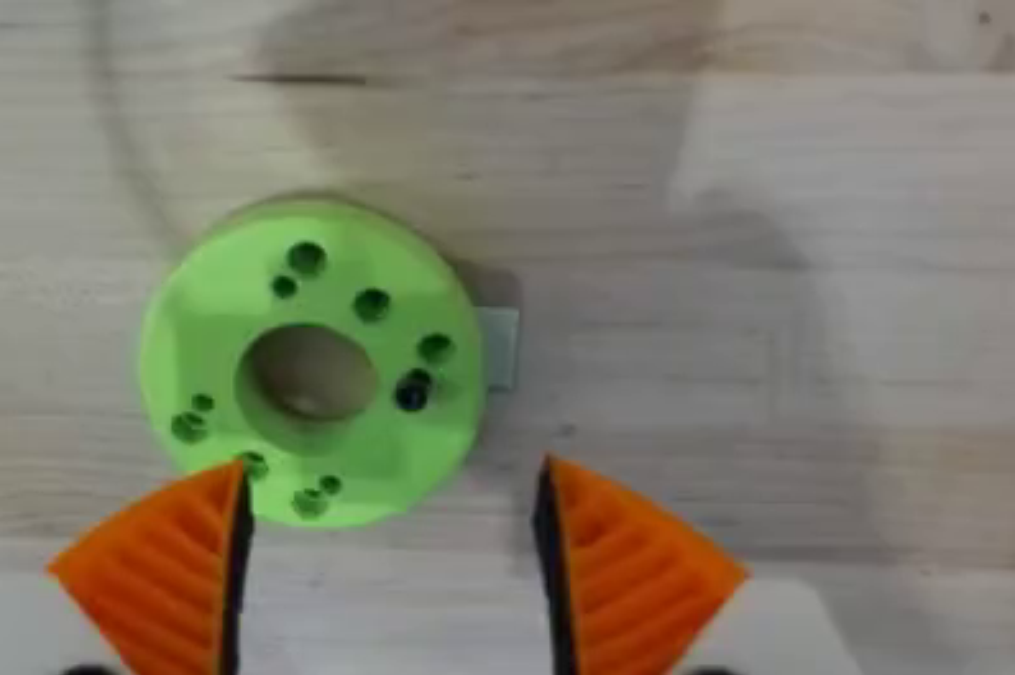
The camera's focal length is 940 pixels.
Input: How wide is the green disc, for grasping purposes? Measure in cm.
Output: ~8.6cm
